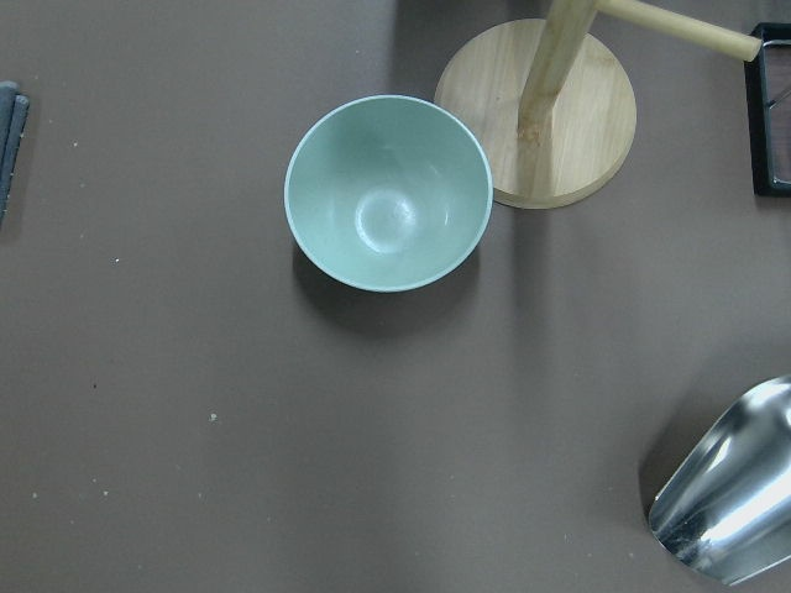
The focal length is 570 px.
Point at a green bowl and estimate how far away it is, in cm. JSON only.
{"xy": [388, 178], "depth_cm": 41.9}
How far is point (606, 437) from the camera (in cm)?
38.9
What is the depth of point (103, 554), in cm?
38.5
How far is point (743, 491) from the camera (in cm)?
36.9
